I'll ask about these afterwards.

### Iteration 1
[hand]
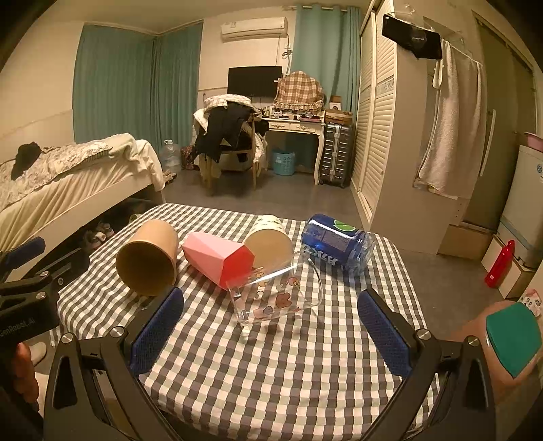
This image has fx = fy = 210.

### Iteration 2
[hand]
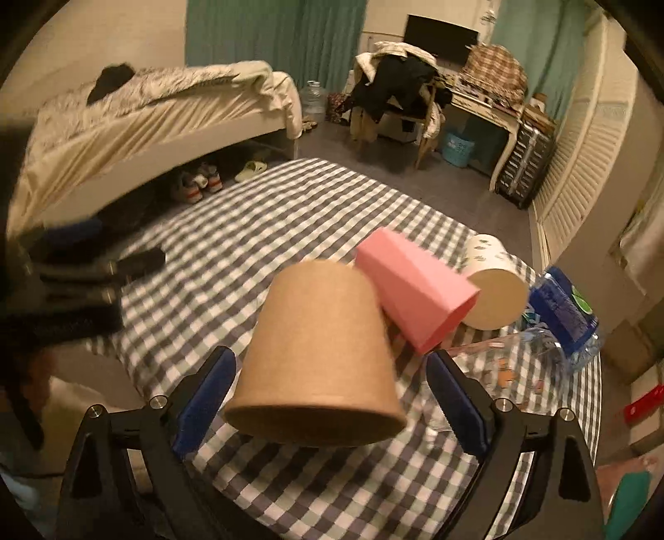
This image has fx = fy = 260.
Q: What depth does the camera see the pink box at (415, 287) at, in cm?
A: Depth: 16.7 centimetres.
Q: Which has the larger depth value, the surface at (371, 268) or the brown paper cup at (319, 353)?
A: The more distant is the surface at (371, 268).
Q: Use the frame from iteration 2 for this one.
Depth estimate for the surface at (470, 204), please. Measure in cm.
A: It's 155.6 centimetres away.
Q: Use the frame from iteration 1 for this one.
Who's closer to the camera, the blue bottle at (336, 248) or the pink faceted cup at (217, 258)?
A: The pink faceted cup, it seems.
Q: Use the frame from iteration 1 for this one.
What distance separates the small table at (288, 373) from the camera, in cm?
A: The camera is 17.5 centimetres from the small table at (288, 373).
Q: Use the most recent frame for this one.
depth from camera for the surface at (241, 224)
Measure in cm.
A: About 26.7 centimetres from the camera.
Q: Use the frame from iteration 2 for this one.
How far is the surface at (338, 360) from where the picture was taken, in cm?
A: Looks like 8.9 centimetres.
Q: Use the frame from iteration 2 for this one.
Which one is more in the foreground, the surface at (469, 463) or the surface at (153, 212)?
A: The surface at (469, 463) is nearer the lens.
